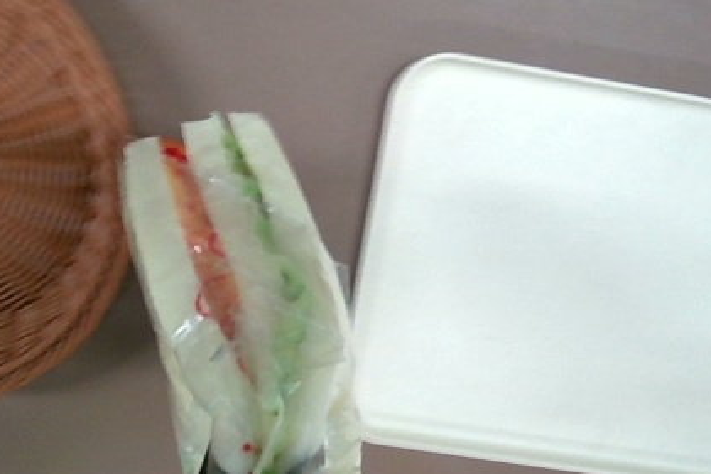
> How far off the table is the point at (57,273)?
2.0 cm.
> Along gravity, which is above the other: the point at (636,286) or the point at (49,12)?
The point at (49,12).
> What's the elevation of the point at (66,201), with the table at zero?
1.7 cm.
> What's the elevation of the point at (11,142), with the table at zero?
1.6 cm.
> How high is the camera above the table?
40.9 cm.
